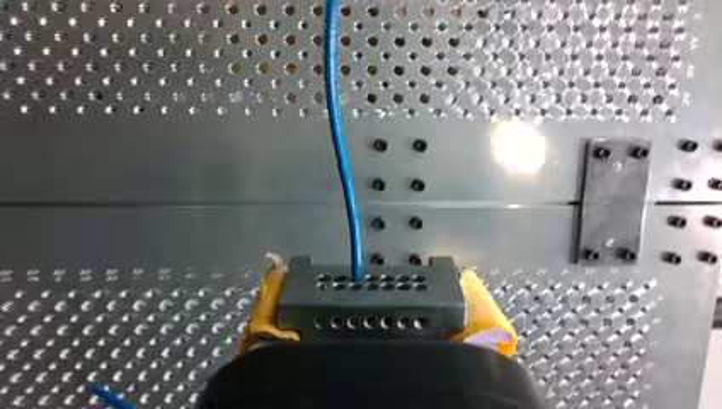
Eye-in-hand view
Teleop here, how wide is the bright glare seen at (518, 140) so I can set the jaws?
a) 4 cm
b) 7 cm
a) 4 cm

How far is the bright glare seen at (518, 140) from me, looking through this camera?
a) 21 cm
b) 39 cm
b) 39 cm

